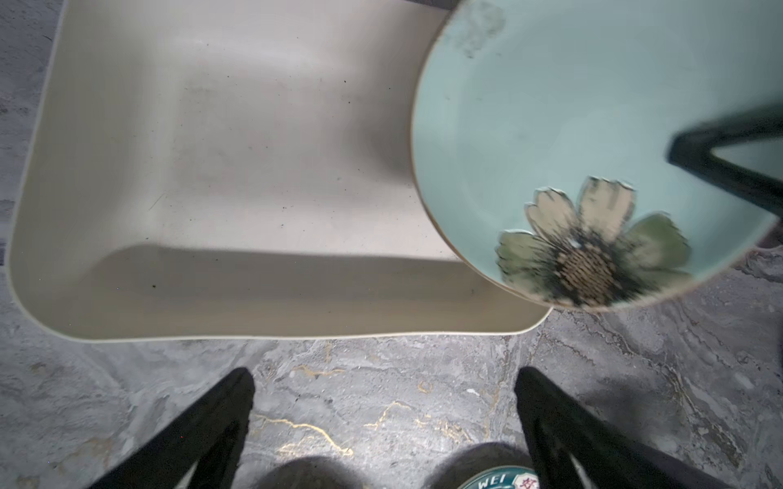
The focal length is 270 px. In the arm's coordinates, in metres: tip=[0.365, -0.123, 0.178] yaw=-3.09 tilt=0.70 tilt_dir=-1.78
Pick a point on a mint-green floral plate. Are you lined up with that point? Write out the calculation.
Mint-green floral plate: pixel (561, 90)
Going straight down, the gripper lands at: (349, 335)
Offset right in the picture ≈ 0.108 m
Offset up in the picture ≈ 0.136 m
Picture right, in the arm's axes = (cos(yaw), sin(yaw)) = (cos(-3.09), sin(-3.09)) = (-0.999, -0.052)
Picture up, in the arm's axes = (-sin(yaw), cos(yaw)) = (0.052, -0.999)
Move = offset right · picture right + offset up · picture up = 0.108 · (-0.999, -0.052) + 0.136 · (0.052, -0.999) = (-0.101, -0.141) m
Goal = tip + move = (0.365, -0.123) + (-0.101, -0.141) = (0.264, -0.264) m
Length of the move = √((-0.101)² + (-0.141)²) = 0.173 m
Lined up (within 0.02 m)? 0.173 ≥ 0.02, so no
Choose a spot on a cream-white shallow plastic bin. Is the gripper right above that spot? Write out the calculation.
Cream-white shallow plastic bin: pixel (218, 209)
Going straight down, the gripper lands at: (349, 335)
Offset right in the picture ≈ -0.113 m
Offset up in the picture ≈ 0.099 m
Picture right, in the arm's axes = (cos(yaw), sin(yaw)) = (cos(-3.09), sin(-3.09)) = (-0.999, -0.052)
Picture up, in the arm's axes = (-sin(yaw), cos(yaw)) = (0.052, -0.999)
Move = offset right · picture right + offset up · picture up = -0.113 · (-0.999, -0.052) + 0.099 · (0.052, -0.999) = (0.118, -0.093) m
Goal = tip + move = (0.365, -0.123) + (0.118, -0.093) = (0.483, -0.216) m
Length of the move = √(0.118² + (-0.093)²) = 0.150 m
Lined up (within 0.02 m)? 0.150 ≥ 0.02, so no
